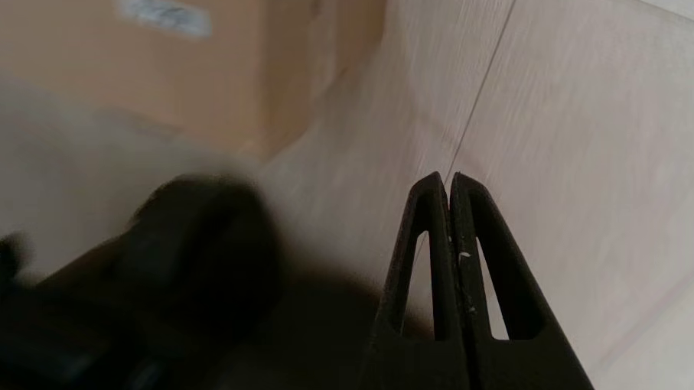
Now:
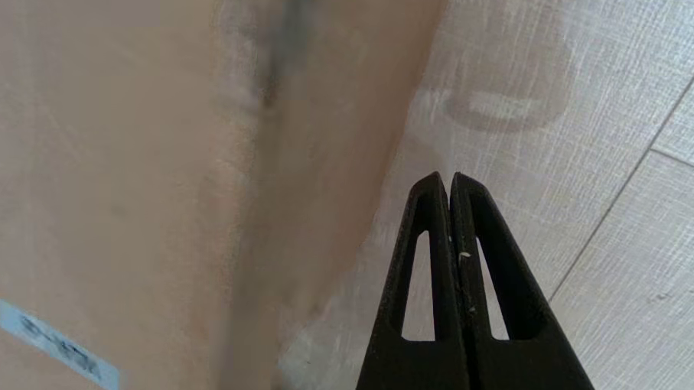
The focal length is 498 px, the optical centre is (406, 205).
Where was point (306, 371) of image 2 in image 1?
[302, 198]
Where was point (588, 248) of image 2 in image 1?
[498, 52]
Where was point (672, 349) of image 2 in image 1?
[566, 133]
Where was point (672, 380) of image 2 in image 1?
[569, 162]
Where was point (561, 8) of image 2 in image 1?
out of view
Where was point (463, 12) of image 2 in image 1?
out of view
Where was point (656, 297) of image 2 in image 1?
[549, 88]
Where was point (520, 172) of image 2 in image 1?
out of view
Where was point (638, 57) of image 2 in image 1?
out of view
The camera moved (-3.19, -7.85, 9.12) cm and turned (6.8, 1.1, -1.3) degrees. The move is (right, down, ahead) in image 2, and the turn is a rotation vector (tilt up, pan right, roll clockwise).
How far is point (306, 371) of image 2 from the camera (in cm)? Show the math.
Same point in image 1: (302, 198)
Lens distortion: small
With the camera's turn undone = (302, 198) rotated by (-6.8, -1.1, 1.3) degrees = (291, 255)
Parallax in y = 255 − 371 = -116 px
Pixels from centre = 255 − 205 = 50 px
Depth = (focal length × move down − pixels from centre × move ahead) ÷ parallax = (498 × (-7.85) − 50 × 9.12) ÷ (-116) = (-3909.3 − 456) ÷ (-116) = -4365.3 ÷ (-116) = 37.6 cm
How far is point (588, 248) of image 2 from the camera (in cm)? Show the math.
Same point in image 1: (498, 52)
Lens distortion: small
With the camera's turn undone = (498, 52) rotated by (-6.8, -1.1, 1.3) degrees = (488, 117)
Parallax in y = 117 − 248 = -131 px
Pixels from centre = 117 − 205 = -88 px
Depth = (focal length × move down − pixels from centre × move ahead) ÷ parallax = (498 × (-7.85) − (-88) × 9.12) ÷ (-131) = (-3909.3 − (-802.56)) ÷ (-131) = -3106.74 ÷ (-131) = 23.7 cm
